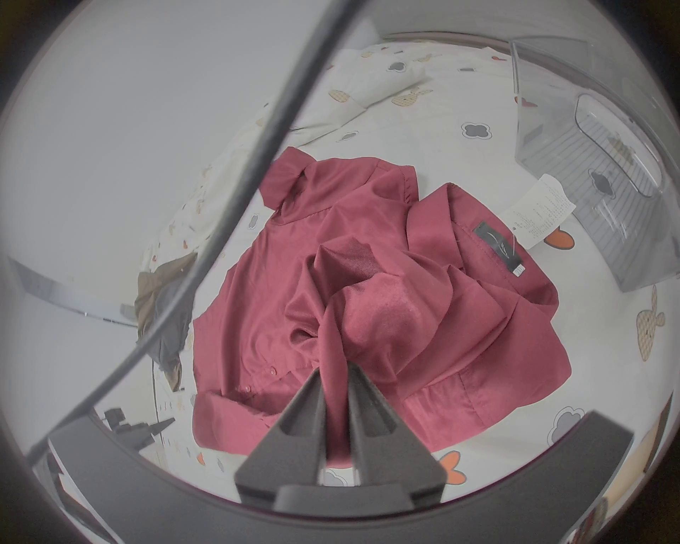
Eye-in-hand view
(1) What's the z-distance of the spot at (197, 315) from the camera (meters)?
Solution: 0.442 meters
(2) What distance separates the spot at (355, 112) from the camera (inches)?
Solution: 12.4 inches
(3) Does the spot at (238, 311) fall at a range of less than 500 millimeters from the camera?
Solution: yes
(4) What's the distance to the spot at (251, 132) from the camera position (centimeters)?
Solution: 55.3 centimeters
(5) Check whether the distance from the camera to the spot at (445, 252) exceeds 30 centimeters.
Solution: no
